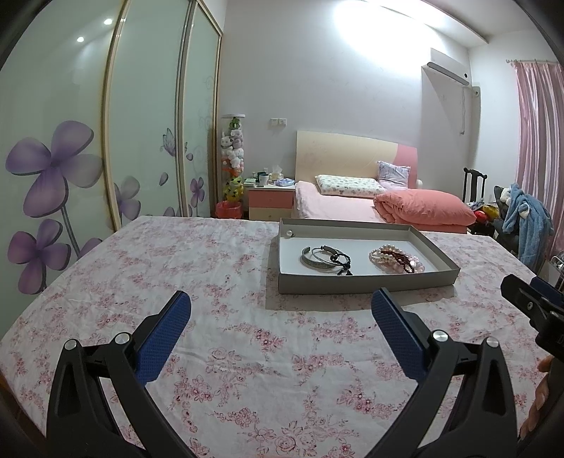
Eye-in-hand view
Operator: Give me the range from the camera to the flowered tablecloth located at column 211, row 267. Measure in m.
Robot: 0.34
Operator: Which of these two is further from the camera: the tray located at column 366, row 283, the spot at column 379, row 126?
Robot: spot at column 379, row 126
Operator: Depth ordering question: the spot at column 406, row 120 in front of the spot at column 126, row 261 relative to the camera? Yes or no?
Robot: no
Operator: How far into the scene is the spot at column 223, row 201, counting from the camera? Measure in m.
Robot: 2.18
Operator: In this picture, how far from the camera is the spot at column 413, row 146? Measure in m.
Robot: 2.17
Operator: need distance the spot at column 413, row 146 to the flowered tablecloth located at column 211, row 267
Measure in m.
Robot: 2.74
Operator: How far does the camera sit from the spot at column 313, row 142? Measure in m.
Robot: 2.16
